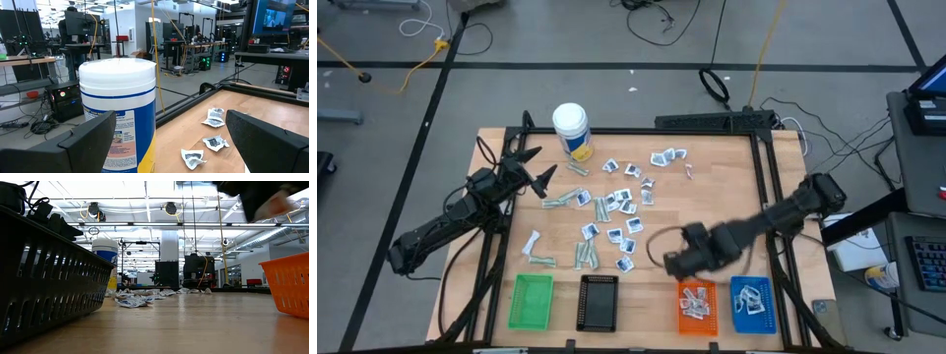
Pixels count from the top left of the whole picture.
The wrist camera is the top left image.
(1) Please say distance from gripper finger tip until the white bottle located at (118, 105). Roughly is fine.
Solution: The white bottle located at (118, 105) is 9 centimeters away.
